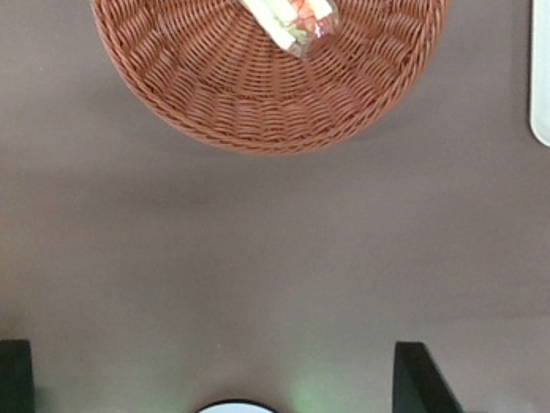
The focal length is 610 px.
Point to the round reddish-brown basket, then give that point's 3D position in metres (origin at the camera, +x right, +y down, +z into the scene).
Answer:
(161, 57), at (-0.102, -0.134, 0.541)

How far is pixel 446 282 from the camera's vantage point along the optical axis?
0.669 m

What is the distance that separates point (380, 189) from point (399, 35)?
16.4 centimetres

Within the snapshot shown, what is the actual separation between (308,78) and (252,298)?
10.11 inches

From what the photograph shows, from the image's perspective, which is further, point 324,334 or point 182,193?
point 324,334

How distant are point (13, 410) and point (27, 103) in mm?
500

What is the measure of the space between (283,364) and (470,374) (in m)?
0.214

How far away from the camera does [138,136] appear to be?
0.598 metres

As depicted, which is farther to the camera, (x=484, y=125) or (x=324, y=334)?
(x=324, y=334)

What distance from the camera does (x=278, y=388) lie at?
738 mm

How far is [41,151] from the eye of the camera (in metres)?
0.606

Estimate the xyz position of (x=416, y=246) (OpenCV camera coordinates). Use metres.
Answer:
(0.147, 0.040, 0.649)

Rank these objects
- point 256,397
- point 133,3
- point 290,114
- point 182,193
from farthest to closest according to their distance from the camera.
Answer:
point 256,397 → point 182,193 → point 290,114 → point 133,3

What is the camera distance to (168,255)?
65.9 cm

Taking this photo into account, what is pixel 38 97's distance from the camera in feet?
1.904

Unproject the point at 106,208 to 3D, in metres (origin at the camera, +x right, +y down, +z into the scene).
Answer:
(-0.175, 0.001, 0.634)

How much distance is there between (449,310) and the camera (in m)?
0.685

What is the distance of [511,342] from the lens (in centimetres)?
70.3
